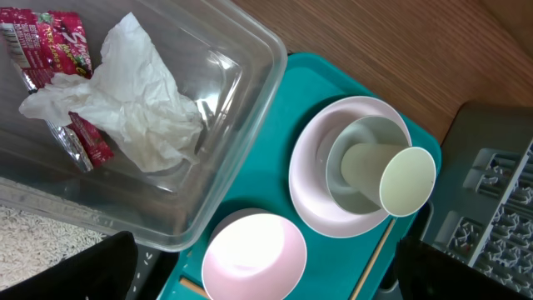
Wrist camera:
For the red wrapper located at (45, 36) versus the tissue, the item nearer the tool tip is the tissue.
Counting only the direction the gripper points, the small bowl located at (256, 253) is ahead of the jaw tips by 175 mm.
The vertical component of the small bowl located at (256, 253)'s offset from the gripper axis, in the wrist image, is 190 mm down.
To be in line with the small bowl located at (256, 253), the fingertips should slide 14 mm to the left.
